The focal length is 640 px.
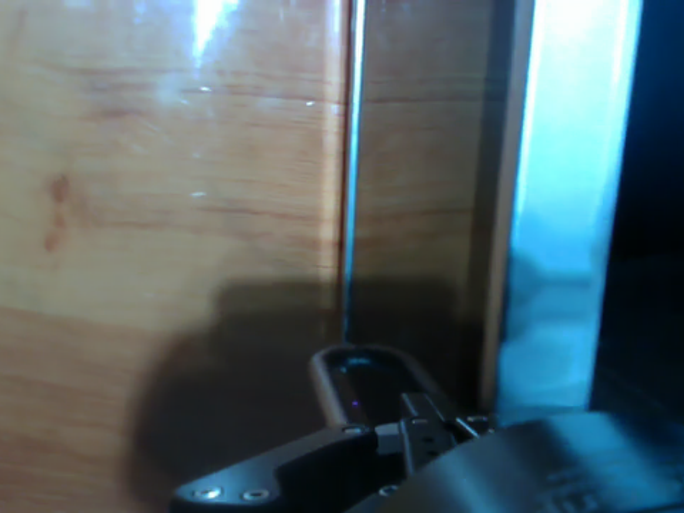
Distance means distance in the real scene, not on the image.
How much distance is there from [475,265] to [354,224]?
0.309 ft

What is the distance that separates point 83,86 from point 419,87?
214 mm

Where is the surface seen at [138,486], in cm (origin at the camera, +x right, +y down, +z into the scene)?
(-14.3, 16.2, 44.9)

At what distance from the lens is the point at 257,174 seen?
42.4cm

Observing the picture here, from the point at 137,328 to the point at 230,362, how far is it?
0.067 metres

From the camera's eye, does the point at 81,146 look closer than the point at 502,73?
Yes

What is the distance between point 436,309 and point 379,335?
4.5 cm

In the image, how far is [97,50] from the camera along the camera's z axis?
1.282 ft

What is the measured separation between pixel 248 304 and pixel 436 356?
0.470 ft

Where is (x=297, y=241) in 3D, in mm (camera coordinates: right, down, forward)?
(-31, -10, 437)

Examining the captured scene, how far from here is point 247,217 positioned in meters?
0.428

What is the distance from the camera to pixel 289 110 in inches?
16.51

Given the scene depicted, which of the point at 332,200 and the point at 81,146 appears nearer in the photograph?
the point at 81,146

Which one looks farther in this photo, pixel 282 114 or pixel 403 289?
pixel 403 289

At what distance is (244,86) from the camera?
1.349 feet

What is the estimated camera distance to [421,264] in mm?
457

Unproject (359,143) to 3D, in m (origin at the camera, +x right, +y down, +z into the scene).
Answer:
(0.012, -0.076, 0.432)

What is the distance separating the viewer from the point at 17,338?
0.414m

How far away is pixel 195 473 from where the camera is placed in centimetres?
45.5

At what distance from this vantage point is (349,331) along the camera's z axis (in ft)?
1.497

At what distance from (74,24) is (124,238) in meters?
0.133
